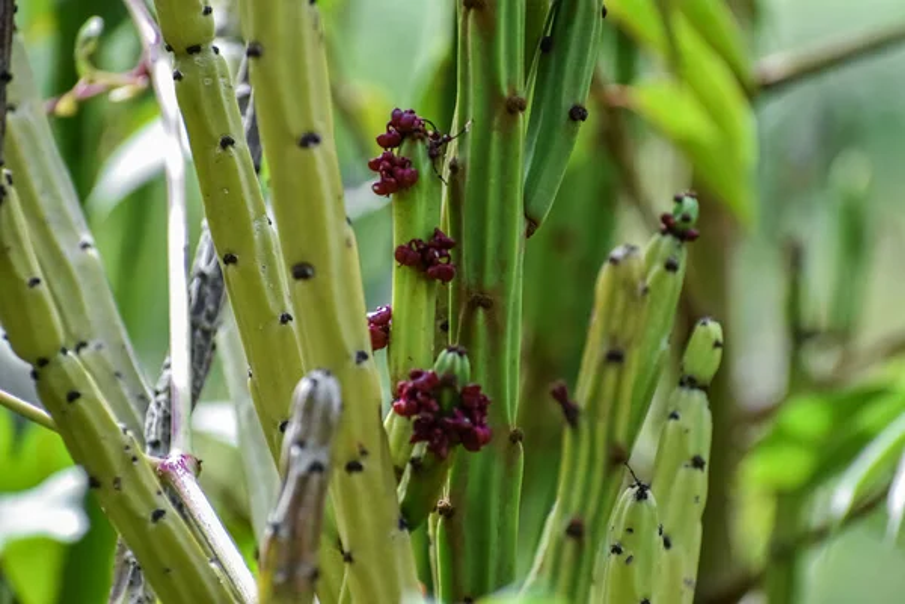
1. Please tell me the depth of the tiny red bloom at <441, 419> as seen from the camera.
575 mm
2. what is distance of the green bud at <703, 352> to the camera
652 mm
3. From this vantage point, how far off is pixel <503, 296>?
615 mm
4. Distance of pixel <275, 352> from the lens?
616 mm
5. Give me the depth of pixel <320, 115>.
553 mm
6. Depth to pixel <504, 342>, please.
614 mm
